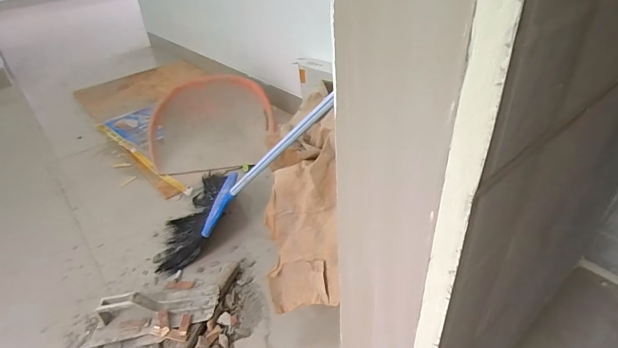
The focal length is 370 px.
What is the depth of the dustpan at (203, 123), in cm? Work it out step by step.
Edges: (148, 126), (275, 126)
Actual size ≈ 41.5 cm
Size in the image = 275 - 148 = 127 px
Distance = focal length * actual size / size in the image = 370 * 41.5 / 127 = 120.9 cm
